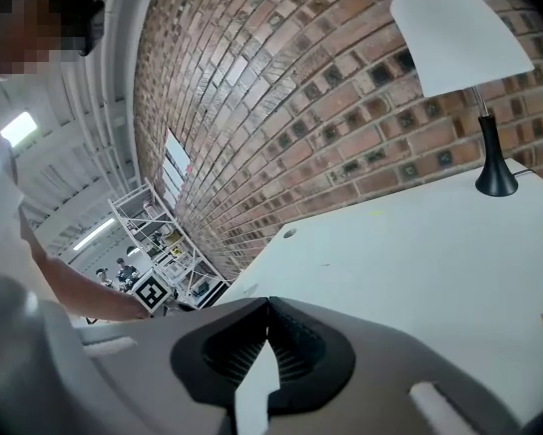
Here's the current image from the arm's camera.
Please identify which of the point at 140,228 and the point at 190,97 is nearest the camera. -> The point at 190,97.
Kindly provide the distance between the point at 140,228 and the point at 146,242. -> 249 millimetres.
Find the depth of the point at 141,136. -> 1179 millimetres.
Out of the point at 304,319 and the point at 146,242, which is closer in? -> The point at 304,319.
